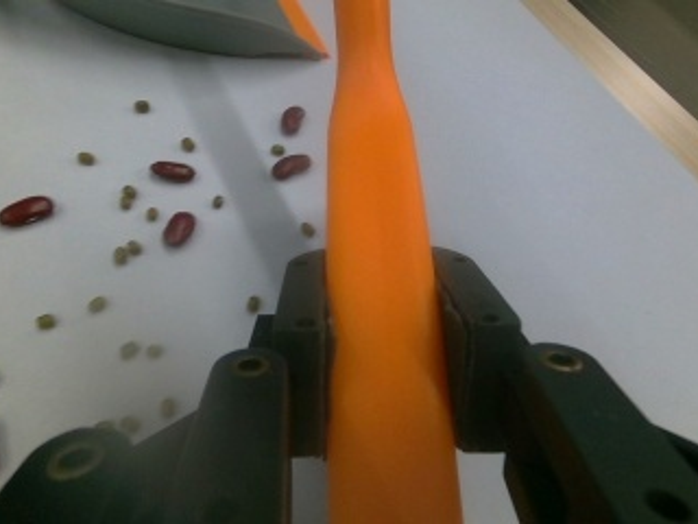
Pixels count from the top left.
Measured from the camera, is the spot at pixel (400, 466) farther than the spot at pixel (214, 167)? True or false? false
Distance of the spot at pixel (81, 234) from the lens? (Unit: mm) Roughly is fine. Number only. 153
The spot at pixel (221, 376) vs the spot at pixel (474, 269): is the first one farther from the camera? True or false? false
